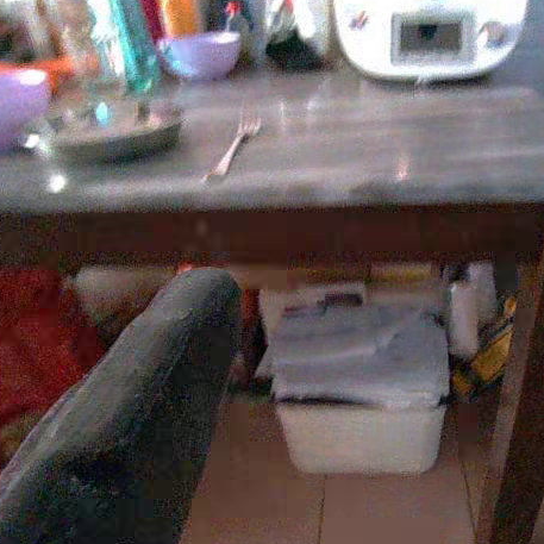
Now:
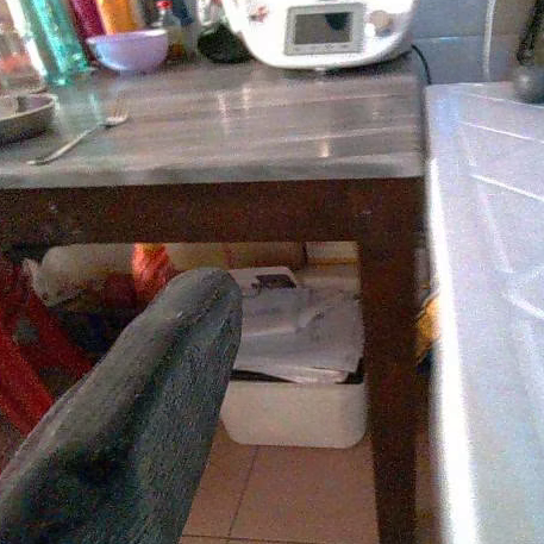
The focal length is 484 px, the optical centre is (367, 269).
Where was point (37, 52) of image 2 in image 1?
[121, 56]
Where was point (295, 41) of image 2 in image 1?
[401, 50]
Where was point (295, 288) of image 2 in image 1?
[363, 306]
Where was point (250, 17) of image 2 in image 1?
[351, 24]
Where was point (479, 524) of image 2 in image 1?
out of view
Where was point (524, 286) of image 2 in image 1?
out of view
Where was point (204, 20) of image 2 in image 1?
[271, 25]
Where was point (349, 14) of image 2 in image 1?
[458, 23]
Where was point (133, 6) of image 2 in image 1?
[196, 8]
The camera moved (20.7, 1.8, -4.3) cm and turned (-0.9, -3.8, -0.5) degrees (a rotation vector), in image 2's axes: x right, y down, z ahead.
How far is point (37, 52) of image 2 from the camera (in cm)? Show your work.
Same point in image 1: (121, 56)
Lens distortion: small
With the camera's turn undone = (121, 56) rotated by (0.9, 3.8, 0.5) degrees = (160, 52)
Disparity in x = 160 - 37 = 123 px
Pixels from centre = 160 - 367 = -207 px
Depth = (focal length · move right - pixels from centre · move ahead) / disparity = (484 · 20.7 - (-207) · (-4.3)) / 123 = (10018.8 - 890.1) / 123 = 9128.7 / 123 = 74.2 cm
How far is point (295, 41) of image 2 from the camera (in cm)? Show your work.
Same point in image 1: (401, 50)
Lens distortion: small
With the camera's turn undone = (401, 50) rotated by (0.9, 3.8, 0.5) degrees = (436, 40)
Disparity in x = 436 - 295 = 141 px
Pixels from centre = 436 - 367 = 69 px
Depth = (focal length · move right - pixels from centre · move ahead) / disparity = (484 · 20.7 - 69 · (-4.3)) / 141 = (10018.8 - (-296.7)) / 141 = 10315.5 / 141 = 73.2 cm
